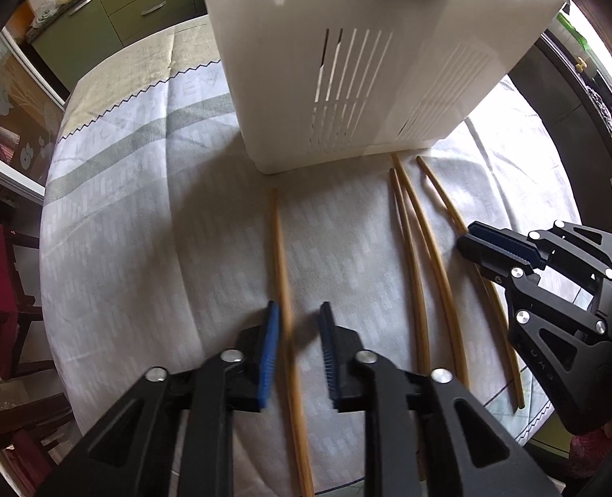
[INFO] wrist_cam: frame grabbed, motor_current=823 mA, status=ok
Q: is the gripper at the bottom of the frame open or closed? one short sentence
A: The gripper is open.
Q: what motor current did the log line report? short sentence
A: The log reported a motor current of 823 mA.
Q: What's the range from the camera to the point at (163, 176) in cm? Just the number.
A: 13.8
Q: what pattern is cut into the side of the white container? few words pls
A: rows of narrow slots
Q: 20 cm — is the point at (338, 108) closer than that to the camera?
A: yes
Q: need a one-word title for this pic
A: Chopsticks
